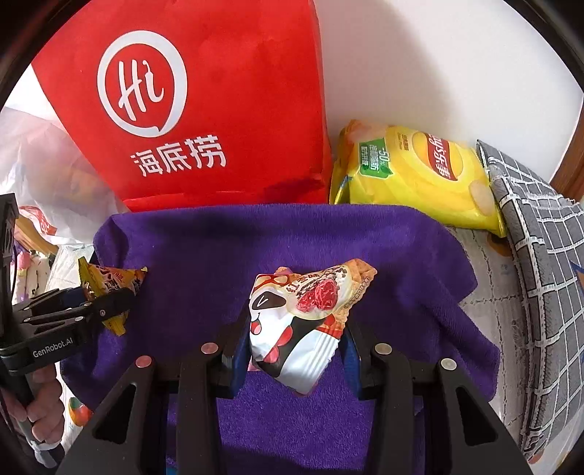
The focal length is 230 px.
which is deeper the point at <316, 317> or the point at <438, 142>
the point at <438, 142>
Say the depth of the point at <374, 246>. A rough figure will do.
158 mm
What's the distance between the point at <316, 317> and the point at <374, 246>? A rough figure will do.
97 mm
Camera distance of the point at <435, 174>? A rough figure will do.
163 mm
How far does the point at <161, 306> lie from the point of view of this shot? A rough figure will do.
173 mm
